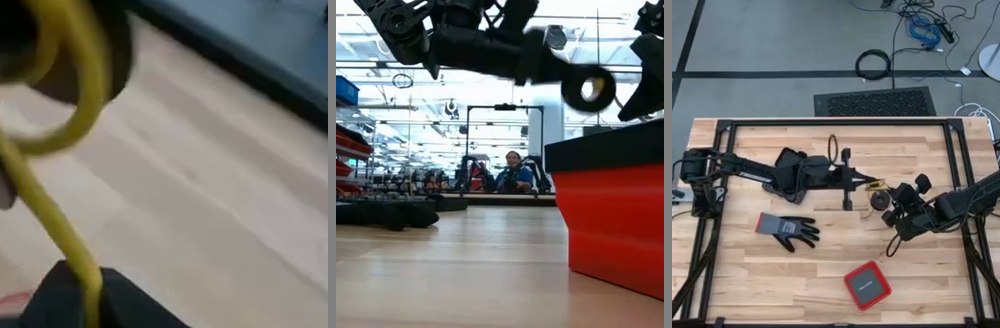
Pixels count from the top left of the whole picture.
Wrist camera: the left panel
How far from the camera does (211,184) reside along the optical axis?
1.139 feet

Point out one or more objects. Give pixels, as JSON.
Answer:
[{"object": "yellow cord", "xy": [91, 300]}]

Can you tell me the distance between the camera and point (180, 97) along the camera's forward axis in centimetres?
40.6

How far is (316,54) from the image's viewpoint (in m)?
2.27

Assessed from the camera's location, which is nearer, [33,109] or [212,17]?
[33,109]

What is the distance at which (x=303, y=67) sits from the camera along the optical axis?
216.0 cm

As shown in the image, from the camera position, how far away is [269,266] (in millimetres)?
313

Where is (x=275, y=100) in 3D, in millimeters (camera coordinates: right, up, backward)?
(87, 52, -438)

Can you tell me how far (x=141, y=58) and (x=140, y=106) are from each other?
0.06 m

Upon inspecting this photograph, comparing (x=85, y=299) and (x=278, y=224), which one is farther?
(x=278, y=224)

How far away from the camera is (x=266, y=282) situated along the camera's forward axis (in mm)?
303

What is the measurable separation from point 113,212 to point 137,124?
0.09 metres

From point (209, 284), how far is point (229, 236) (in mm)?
41

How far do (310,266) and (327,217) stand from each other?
0.05 meters

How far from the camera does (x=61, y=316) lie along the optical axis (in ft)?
0.24

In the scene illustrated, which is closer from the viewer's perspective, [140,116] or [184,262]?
[184,262]

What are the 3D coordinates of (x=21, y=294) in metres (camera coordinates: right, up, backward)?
(-0.074, -0.069, -0.242)

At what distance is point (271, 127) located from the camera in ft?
1.36
